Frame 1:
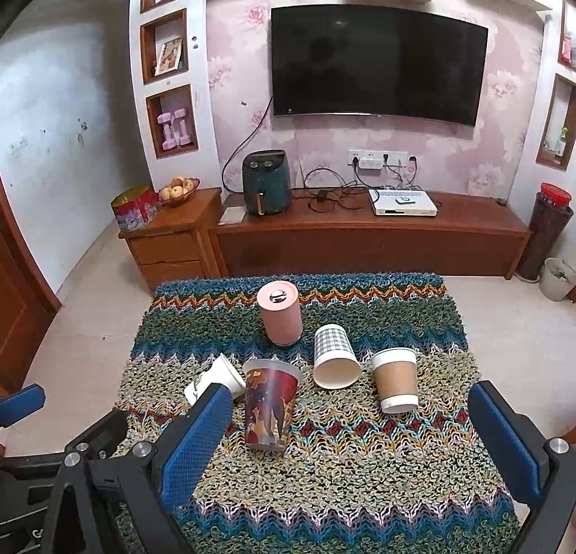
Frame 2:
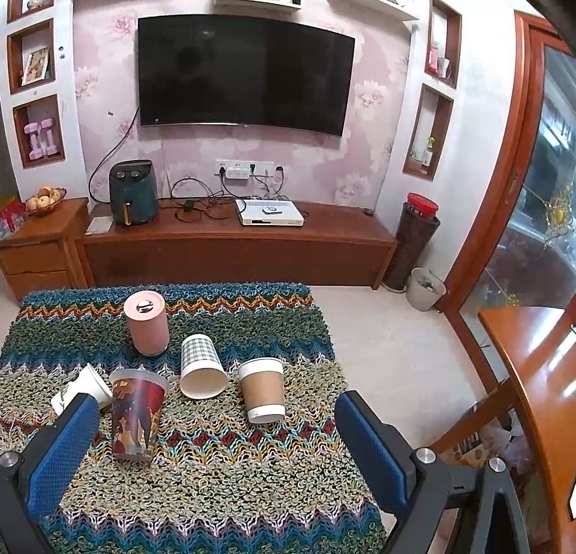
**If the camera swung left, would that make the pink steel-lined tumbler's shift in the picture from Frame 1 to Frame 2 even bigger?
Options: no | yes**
no

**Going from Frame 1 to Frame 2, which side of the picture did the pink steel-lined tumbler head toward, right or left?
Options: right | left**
left

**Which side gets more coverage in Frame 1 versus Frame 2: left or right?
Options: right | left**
left

